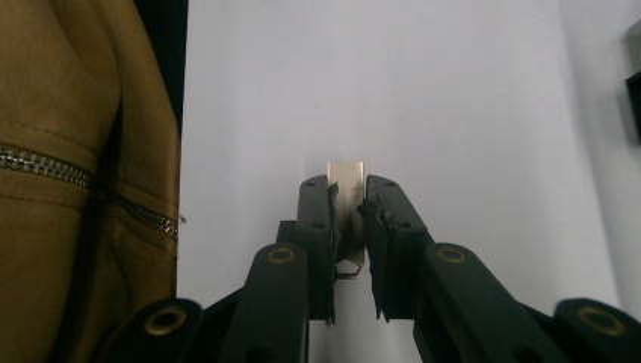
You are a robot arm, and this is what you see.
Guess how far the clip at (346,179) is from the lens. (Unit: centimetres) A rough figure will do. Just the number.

11

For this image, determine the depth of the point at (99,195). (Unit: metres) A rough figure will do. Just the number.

0.16

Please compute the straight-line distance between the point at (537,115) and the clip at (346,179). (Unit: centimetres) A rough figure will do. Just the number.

8

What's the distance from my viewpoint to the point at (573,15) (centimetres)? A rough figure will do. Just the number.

13

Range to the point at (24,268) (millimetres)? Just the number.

108

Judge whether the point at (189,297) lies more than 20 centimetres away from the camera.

Nope.

